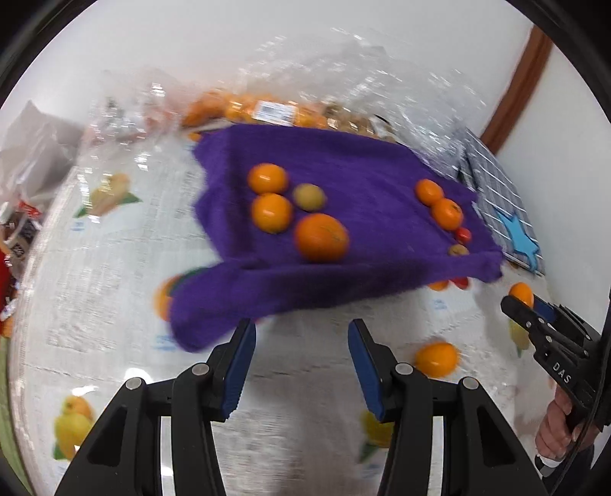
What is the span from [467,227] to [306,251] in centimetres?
25.6

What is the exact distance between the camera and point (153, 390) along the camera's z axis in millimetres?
63

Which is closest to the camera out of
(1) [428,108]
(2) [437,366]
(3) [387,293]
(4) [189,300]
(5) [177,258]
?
(4) [189,300]

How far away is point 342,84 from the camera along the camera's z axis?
31.2cm

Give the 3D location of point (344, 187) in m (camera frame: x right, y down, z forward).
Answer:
(0.050, -0.091, 0.261)

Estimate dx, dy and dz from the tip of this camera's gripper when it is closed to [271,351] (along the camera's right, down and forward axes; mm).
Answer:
(-21, 25, 23)

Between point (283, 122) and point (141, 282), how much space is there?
289 millimetres

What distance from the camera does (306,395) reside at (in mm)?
142

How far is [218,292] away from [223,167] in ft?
0.399

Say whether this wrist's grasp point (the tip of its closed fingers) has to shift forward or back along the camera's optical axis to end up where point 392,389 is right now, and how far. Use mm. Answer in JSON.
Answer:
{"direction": "back", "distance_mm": 63}

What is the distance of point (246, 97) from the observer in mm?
293

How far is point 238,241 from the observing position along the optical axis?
160 millimetres

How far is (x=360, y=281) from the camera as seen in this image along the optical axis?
6.58 inches

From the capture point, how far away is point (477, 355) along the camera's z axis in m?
0.185

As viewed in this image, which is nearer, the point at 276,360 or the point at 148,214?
the point at 276,360

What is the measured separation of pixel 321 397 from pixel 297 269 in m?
0.090

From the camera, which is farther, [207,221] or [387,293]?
[387,293]

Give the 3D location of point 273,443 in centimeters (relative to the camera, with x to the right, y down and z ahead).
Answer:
(-1.8, 11.5, 11.8)

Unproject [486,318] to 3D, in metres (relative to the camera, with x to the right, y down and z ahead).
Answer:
(0.222, 0.064, 0.214)

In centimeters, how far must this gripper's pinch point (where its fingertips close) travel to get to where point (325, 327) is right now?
4.8

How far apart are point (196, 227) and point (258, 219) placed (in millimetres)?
59

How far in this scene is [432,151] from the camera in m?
0.307

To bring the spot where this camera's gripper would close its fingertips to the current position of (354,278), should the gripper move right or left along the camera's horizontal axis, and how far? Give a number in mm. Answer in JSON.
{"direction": "right", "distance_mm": 37}

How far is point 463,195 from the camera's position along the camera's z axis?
27.8cm

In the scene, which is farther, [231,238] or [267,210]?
[267,210]

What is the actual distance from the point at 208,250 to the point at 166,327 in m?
0.072

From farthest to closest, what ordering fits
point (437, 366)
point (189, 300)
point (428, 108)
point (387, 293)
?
point (428, 108)
point (387, 293)
point (437, 366)
point (189, 300)
